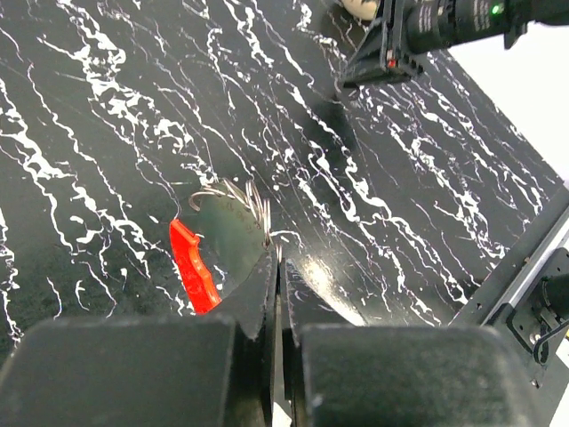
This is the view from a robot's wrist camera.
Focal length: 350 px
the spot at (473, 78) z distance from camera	66.5 centimeters
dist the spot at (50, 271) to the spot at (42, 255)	1.7 centimeters
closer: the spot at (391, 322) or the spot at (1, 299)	the spot at (1, 299)
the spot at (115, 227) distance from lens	33.4 centimeters
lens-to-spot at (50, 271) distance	30.2 centimeters
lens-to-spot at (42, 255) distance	30.4 centimeters
